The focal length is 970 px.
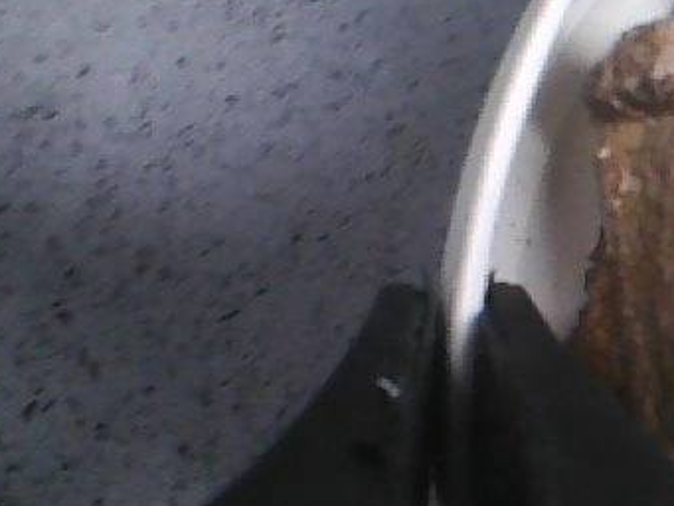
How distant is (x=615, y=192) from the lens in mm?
129

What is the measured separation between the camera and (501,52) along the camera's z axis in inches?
10.31

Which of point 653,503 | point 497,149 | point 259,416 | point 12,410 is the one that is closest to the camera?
point 653,503

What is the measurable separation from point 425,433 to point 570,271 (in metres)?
0.054

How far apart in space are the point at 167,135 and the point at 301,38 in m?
0.042

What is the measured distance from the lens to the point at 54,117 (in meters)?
0.202

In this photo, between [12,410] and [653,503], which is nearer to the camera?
[653,503]

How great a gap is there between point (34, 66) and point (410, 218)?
0.093 m

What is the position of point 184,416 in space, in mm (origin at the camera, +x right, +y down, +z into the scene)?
(-31, 33, 212)

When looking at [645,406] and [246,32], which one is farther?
[246,32]

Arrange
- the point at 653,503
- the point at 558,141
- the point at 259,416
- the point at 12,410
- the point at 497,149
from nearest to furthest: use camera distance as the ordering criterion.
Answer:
the point at 653,503 → the point at 497,149 → the point at 558,141 → the point at 12,410 → the point at 259,416

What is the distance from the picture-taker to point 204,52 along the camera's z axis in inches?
8.59

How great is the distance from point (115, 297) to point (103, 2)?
0.202 ft

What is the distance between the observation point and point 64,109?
0.666ft

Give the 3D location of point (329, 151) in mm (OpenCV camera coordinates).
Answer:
(-2, -24, 232)

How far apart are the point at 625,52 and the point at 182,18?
0.396 feet

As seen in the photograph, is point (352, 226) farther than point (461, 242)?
Yes

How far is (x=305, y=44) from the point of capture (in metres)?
0.231

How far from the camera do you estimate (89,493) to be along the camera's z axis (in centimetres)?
20.2

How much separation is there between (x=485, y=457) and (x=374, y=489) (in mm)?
29

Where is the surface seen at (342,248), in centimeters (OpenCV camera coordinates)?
(0.1, -0.1, 23.2)

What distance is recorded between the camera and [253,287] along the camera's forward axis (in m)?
0.220

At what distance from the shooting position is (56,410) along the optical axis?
19.9 centimetres
